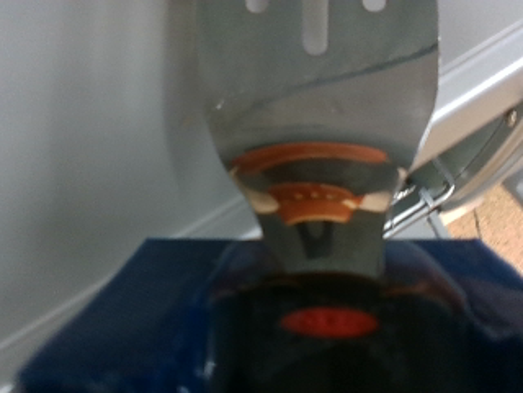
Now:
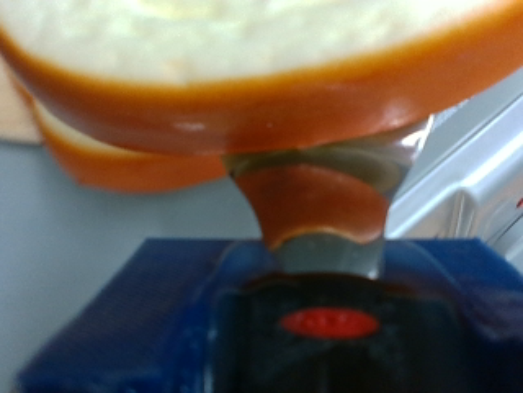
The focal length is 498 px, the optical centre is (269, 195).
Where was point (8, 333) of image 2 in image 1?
[73, 115]
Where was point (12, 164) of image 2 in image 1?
out of view
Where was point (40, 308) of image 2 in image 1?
[109, 93]
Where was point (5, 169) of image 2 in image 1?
out of view
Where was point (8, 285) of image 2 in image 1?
[74, 63]
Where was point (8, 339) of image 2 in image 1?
[73, 122]
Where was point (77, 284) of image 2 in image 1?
[153, 73]
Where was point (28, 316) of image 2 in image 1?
[96, 100]
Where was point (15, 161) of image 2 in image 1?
out of view
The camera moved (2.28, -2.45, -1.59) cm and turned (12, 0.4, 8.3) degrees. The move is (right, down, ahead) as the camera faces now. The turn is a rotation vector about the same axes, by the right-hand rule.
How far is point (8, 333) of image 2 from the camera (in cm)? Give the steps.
In image 1: (73, 115)
Lens distortion: small
With the camera's turn undone = (73, 115) rotated by (-12, -0.4, -8.3) degrees = (68, 249)
Shift in y = 249 - 333 = -84 px
Pixels from centre = 249 - 195 = 54 px
Depth = (focal length * move down - pixels from centre * move ahead) / shift = (498 * (-2.45) - 54 * (-1.59)) / (-84) = (-1220.1 - (-85.86)) / (-84) = -1134.24 / (-84) = 13.5 cm
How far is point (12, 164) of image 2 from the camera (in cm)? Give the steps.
In image 1: out of view, so can't triangulate
Depth by eye ~ 15.5 cm
